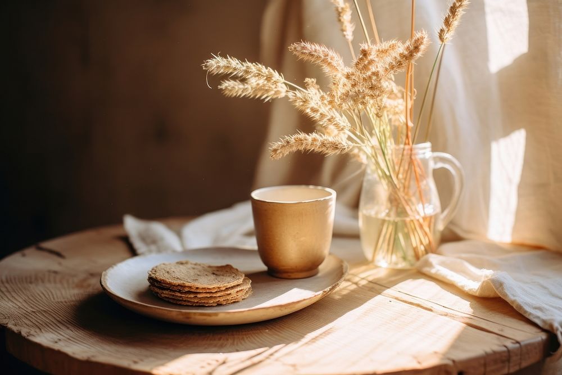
The cracker located at column 200, row 294, length end to end? Answer in centimeters. Answer: roughly 9.0 cm
6 cm wide hole, the glass pitcher pass or not
Answer yes or no. Answer: no
How much does the stack of crackers measure along its longest side? Answer in centimeters. Answer: roughly 9.3 cm
What's the minimum gripper opening that fits around the beige cup located at column 294, row 227? Answer in centimeters. Answer: roughly 7.6 cm
